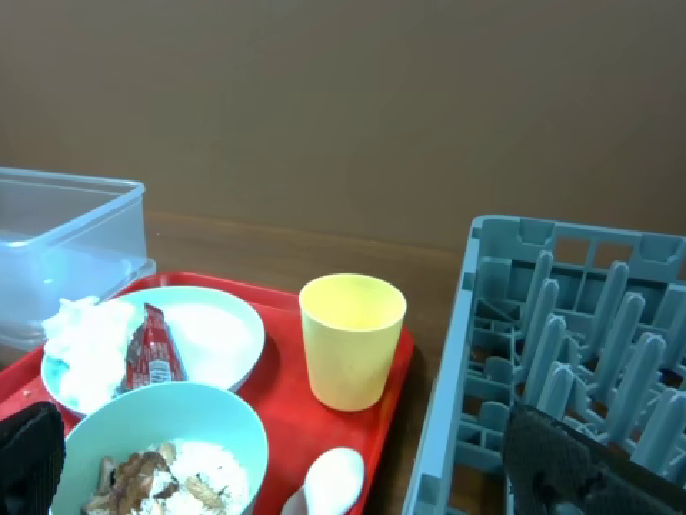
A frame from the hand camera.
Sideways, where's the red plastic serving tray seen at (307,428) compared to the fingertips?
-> 1.7 centimeters to the right
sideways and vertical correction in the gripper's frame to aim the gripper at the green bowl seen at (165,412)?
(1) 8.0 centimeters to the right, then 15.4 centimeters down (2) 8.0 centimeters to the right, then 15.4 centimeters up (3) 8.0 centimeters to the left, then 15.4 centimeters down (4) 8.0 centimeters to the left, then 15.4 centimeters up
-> 3
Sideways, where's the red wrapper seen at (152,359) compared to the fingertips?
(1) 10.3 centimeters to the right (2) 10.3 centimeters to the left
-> 2
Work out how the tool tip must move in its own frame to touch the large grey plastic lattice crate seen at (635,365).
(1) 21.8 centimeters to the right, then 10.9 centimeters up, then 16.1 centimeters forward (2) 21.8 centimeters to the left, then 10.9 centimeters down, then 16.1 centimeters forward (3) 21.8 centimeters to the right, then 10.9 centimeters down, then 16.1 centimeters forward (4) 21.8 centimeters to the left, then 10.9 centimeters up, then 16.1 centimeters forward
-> 3
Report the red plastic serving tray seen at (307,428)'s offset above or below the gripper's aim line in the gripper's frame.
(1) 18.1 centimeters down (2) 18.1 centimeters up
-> 1
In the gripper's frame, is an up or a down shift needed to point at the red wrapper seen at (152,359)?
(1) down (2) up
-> 1
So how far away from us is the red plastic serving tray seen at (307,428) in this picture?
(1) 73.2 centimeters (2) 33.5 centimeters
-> 2
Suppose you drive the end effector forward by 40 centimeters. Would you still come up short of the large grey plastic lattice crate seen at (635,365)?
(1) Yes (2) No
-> 2
